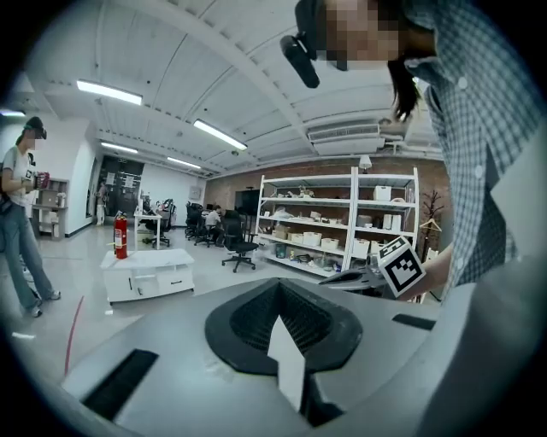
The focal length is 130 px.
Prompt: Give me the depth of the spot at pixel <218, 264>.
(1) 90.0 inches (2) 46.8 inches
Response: (1) 90.0 inches

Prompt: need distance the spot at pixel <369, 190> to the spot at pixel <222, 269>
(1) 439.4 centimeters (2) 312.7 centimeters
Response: (2) 312.7 centimeters

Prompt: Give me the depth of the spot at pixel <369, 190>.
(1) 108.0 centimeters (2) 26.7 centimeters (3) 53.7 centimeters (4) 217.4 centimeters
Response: (4) 217.4 centimeters

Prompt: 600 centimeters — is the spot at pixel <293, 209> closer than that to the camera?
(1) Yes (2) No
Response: (1) Yes

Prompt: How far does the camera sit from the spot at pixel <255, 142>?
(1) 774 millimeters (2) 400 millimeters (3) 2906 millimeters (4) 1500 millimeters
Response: (3) 2906 millimeters

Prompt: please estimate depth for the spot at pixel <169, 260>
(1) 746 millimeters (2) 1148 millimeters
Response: (2) 1148 millimeters

